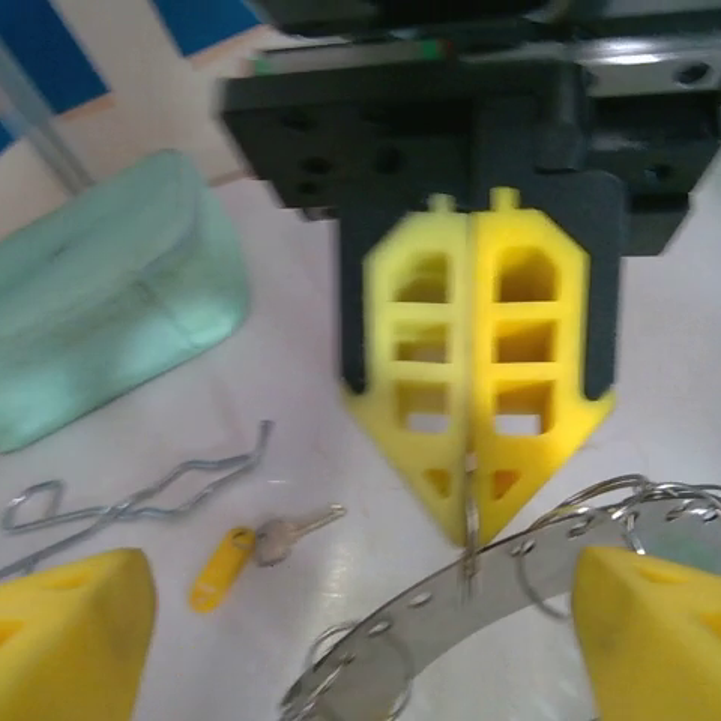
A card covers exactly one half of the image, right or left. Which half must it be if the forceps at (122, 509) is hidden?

left

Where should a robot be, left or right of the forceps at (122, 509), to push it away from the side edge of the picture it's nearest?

left

